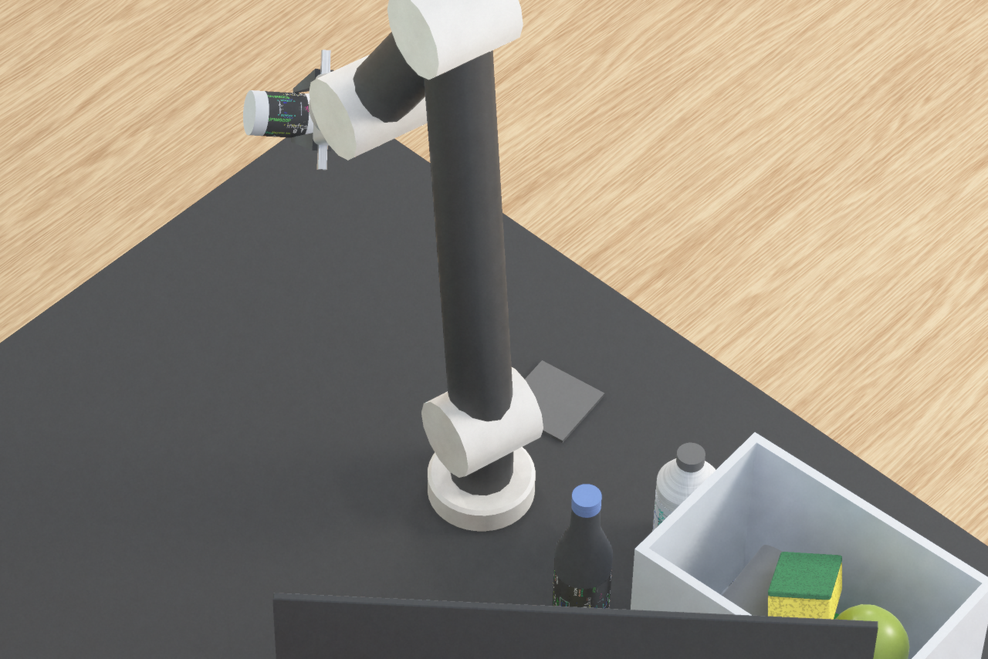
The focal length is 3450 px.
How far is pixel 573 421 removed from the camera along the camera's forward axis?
3.846m

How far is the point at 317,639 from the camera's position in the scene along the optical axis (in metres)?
3.195

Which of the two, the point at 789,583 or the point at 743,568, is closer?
the point at 789,583

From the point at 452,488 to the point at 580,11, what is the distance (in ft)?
5.338

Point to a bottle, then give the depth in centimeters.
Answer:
(276,114), 374.9 centimeters

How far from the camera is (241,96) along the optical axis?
5091 mm

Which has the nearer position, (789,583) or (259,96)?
(789,583)

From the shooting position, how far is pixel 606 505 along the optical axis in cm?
377.4

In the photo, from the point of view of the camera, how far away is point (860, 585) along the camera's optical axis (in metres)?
3.578

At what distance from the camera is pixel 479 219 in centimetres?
345.4

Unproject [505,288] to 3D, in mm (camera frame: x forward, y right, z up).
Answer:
(3556, 12, 42)

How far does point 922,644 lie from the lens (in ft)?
11.703

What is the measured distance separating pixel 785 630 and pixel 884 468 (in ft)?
4.957

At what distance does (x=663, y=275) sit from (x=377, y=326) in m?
0.995

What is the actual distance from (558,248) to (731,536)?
131.9cm

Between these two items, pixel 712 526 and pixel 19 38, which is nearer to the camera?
pixel 712 526

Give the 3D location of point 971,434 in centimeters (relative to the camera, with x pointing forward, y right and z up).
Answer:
(467.7, 64.6, -14.3)

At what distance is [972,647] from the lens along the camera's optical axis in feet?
11.435
